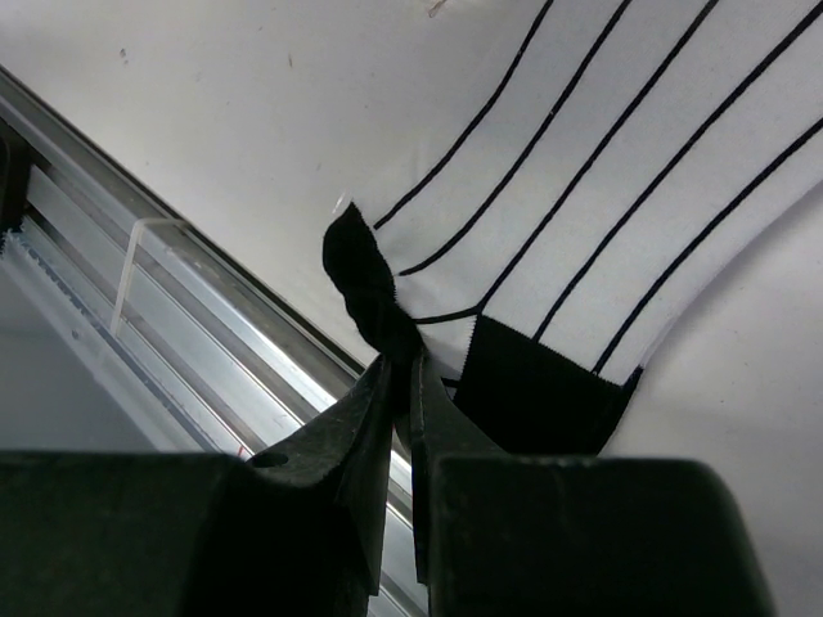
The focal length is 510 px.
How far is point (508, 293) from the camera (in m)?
0.143
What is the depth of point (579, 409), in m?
0.137
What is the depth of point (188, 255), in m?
0.216
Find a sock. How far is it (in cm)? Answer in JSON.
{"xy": [641, 138], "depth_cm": 12.2}
